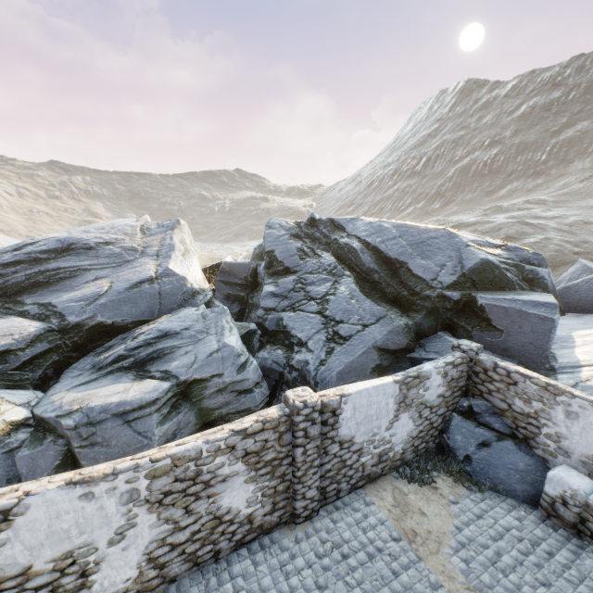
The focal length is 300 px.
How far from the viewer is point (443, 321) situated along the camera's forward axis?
11.7 metres

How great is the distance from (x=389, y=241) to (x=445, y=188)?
221 ft

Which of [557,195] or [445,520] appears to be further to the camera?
[557,195]

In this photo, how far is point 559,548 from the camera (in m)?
6.58

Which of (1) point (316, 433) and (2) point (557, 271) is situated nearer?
(1) point (316, 433)

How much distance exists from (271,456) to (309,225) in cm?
1329

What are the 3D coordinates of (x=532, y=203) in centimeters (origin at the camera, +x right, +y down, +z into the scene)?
(3666, -1448, 4609)

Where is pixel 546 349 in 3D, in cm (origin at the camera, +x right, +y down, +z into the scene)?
(836, 178, 993)

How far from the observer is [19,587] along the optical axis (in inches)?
185

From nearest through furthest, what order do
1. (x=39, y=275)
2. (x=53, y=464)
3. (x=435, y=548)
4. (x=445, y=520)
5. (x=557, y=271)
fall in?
(x=435, y=548)
(x=445, y=520)
(x=53, y=464)
(x=39, y=275)
(x=557, y=271)

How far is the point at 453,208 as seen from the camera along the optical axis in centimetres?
6425

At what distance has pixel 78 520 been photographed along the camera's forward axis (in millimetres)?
4906

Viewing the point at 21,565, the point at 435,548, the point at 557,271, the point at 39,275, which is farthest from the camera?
the point at 557,271

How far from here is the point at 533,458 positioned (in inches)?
315

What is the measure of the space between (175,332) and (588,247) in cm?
3491

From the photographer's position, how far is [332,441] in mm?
7188

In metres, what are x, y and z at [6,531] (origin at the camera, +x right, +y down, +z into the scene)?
(-4.36, 3.53, 4.46)

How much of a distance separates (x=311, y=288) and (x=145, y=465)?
9227 millimetres

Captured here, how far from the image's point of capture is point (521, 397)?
816cm

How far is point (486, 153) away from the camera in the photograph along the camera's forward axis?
225 ft

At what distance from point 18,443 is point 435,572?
37.0 ft

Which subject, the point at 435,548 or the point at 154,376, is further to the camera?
the point at 154,376

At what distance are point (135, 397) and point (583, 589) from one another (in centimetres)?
1088
